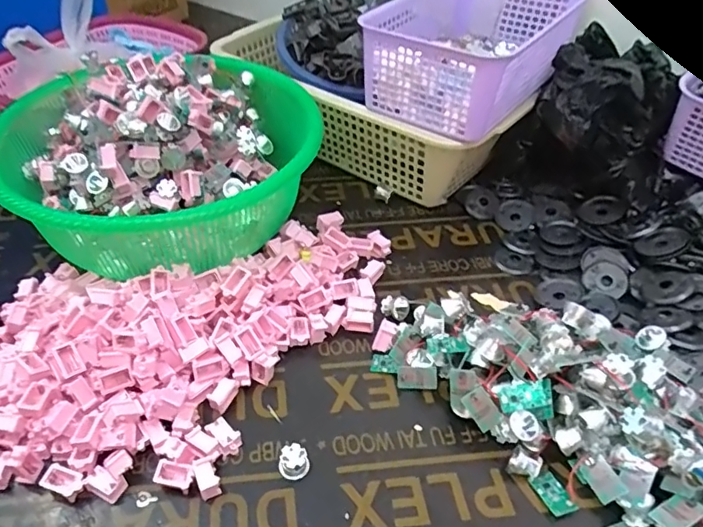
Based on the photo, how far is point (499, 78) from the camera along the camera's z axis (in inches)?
19.82

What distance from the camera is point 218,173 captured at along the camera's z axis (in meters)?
0.550

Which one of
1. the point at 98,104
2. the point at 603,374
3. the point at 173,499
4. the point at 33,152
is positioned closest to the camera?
the point at 173,499

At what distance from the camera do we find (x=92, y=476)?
1.209 feet

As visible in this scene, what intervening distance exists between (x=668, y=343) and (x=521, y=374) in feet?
0.530

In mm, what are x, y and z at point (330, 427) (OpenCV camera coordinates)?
(-18, 134, 428)

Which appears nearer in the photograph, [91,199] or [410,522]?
[410,522]

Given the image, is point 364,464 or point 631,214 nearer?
point 364,464

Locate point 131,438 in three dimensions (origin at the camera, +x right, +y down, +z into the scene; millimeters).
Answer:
(-168, 133, 385)

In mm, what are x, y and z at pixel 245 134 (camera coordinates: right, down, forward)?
(-120, -144, 600)

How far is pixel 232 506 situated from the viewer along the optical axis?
0.374m

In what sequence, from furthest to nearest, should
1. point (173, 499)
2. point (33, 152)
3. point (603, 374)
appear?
1. point (33, 152)
2. point (603, 374)
3. point (173, 499)

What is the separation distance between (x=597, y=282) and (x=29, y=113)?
2.003 feet

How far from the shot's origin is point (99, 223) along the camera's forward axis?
410mm

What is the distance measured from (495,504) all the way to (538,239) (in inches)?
12.12

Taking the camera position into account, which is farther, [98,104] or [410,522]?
[98,104]

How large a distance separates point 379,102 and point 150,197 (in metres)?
0.254

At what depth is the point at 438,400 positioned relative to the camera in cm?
45.6

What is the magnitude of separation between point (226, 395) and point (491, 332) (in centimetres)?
22.2

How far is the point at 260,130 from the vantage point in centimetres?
63.2

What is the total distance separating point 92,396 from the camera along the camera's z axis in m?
0.399

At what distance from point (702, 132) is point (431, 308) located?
0.319m

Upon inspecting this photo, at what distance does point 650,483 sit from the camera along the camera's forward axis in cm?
38.6
